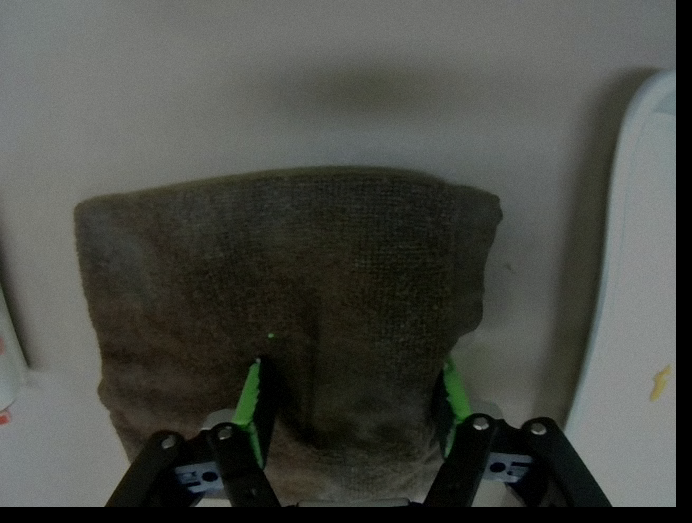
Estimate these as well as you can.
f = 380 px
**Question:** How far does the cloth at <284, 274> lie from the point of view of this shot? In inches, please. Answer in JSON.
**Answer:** {"answer_in": 5.1}

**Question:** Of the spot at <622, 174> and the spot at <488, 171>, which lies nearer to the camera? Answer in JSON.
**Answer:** {"answer": "spot at <622, 174>"}

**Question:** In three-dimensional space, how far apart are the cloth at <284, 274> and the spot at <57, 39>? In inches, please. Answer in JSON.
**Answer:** {"answer_in": 5.8}

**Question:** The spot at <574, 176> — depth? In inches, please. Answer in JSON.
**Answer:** {"answer_in": 4.8}

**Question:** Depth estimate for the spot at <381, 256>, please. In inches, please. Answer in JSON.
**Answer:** {"answer_in": 4.7}

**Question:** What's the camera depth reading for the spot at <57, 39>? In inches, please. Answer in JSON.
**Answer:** {"answer_in": 4.6}

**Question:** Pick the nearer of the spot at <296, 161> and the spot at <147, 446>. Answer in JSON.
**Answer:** {"answer": "spot at <147, 446>"}

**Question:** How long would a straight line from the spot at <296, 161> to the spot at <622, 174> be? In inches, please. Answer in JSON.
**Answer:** {"answer_in": 4.3}

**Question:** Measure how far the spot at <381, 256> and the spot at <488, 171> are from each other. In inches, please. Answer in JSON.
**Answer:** {"answer_in": 1.9}

